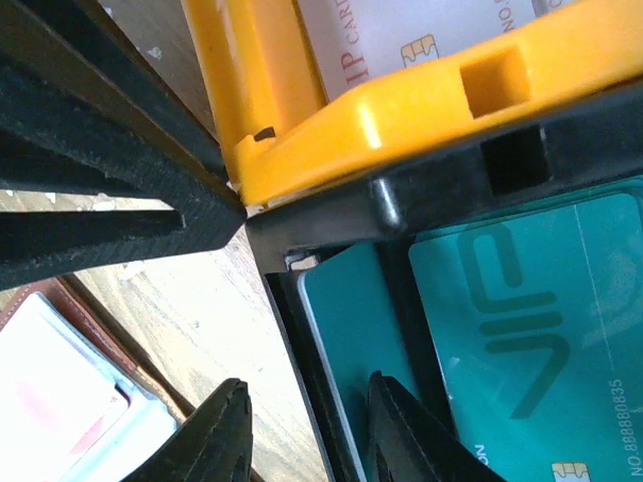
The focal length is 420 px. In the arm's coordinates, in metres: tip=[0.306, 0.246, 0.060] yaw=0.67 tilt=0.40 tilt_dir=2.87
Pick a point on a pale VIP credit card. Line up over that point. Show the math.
Pale VIP credit card: at (364, 39)
Going straight down, the gripper lands at: (316, 386)
Gap right in the picture ≈ 0.008 m
Gap up in the picture ≈ 0.088 m
Picture right, in the arm's axes = (cos(yaw), sin(yaw)) = (cos(0.67), sin(0.67)) = (0.784, 0.621)
Picture up, in the arm's axes = (-sin(yaw), cos(yaw)) = (-0.621, 0.784)
Move = gap right × picture right + gap up × picture up = 0.008 × (0.784, 0.621) + 0.088 × (-0.621, 0.784) = (-0.048, 0.074) m
Goal = tip + move = (0.306, 0.246) + (-0.048, 0.074) = (0.258, 0.320) m
Length of the move = √((-0.048)² + 0.074²) = 0.088 m
Lined up already (within 0.02 m)? 0.088 ≥ 0.02, so no
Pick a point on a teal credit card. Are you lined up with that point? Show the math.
Teal credit card: at (534, 297)
Going straight down, the gripper lands at: (316, 386)
Gap right in the picture ≈ 0.053 m
Gap up in the picture ≈ 0.020 m
Picture right, in the arm's axes = (cos(yaw), sin(yaw)) = (cos(0.67), sin(0.67)) = (0.784, 0.621)
Picture up, in the arm's axes = (-sin(yaw), cos(yaw)) = (-0.621, 0.784)
Move = gap right × picture right + gap up × picture up = 0.053 × (0.784, 0.621) + 0.020 × (-0.621, 0.784) = (0.029, 0.049) m
Goal = tip + move = (0.306, 0.246) + (0.029, 0.049) = (0.335, 0.295) m
Length of the move = √(0.029² + 0.049²) = 0.057 m
Lined up (within 0.02 m)? 0.057 ≥ 0.02, so no
